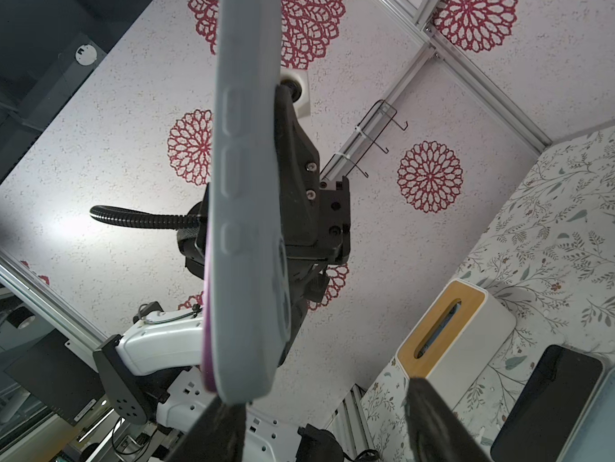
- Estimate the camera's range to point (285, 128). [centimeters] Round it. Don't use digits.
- Fourteen centimetres.
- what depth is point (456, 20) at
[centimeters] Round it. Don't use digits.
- Sixty-six centimetres.
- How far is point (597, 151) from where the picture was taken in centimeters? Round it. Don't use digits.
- Fifty-two centimetres.
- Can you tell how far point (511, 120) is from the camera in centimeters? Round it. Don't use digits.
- Seventy-three centimetres.
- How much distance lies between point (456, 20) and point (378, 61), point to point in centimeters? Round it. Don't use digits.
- Nineteen centimetres.
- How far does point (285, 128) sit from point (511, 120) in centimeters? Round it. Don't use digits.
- Eighty-two centimetres.
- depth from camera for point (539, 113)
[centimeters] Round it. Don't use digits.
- Sixty-eight centimetres.
